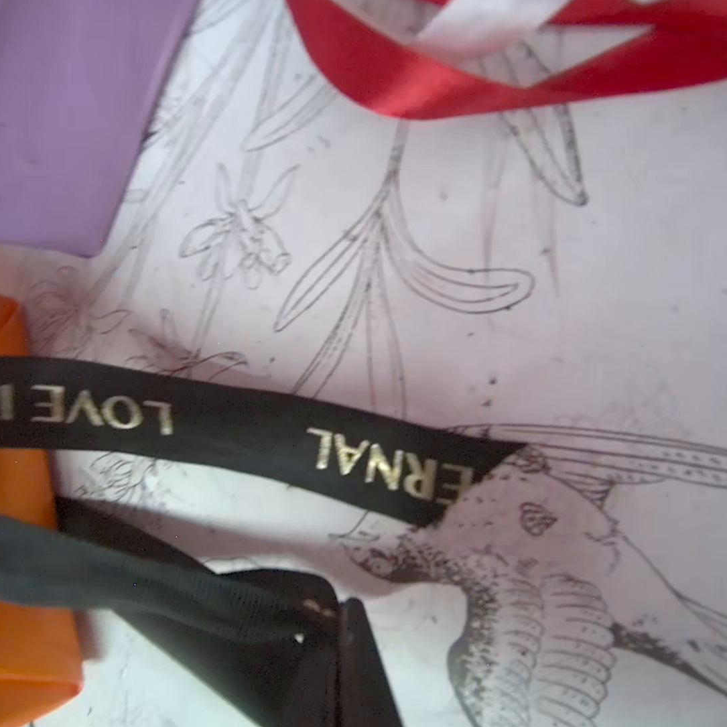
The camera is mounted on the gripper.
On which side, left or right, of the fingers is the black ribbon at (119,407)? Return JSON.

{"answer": "left"}

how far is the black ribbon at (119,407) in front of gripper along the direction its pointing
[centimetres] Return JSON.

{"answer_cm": 5.1}

